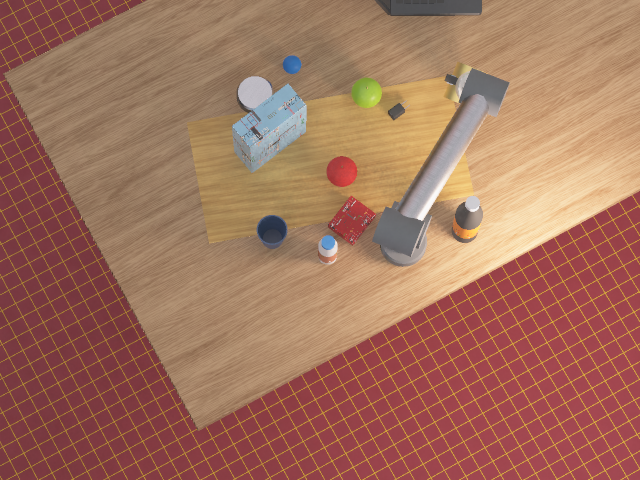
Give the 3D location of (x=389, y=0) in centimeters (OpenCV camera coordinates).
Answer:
(16.0, -55.1, 490.9)

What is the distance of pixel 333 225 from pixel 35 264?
3.472ft

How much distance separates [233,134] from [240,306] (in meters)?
0.384

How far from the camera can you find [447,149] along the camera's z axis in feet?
14.649

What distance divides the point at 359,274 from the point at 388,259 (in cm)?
7.4

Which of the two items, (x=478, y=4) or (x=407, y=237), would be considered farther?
(x=478, y=4)

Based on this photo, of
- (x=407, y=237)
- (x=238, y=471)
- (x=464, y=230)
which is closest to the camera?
(x=407, y=237)

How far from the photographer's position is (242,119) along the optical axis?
4652mm

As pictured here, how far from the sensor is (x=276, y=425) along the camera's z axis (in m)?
5.397

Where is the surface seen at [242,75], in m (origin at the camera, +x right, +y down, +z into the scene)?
(-0.177, -0.377, 4.885)

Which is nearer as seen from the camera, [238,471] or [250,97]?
[250,97]

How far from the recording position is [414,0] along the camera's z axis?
492.2cm

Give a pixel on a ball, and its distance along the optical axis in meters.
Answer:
(291,64), 4.849 meters

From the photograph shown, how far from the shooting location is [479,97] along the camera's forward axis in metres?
4.519

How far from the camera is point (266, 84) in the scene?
4842 mm

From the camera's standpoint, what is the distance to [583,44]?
4.913 meters

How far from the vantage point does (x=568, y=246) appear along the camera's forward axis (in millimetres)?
5523

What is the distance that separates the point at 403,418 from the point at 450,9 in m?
1.101
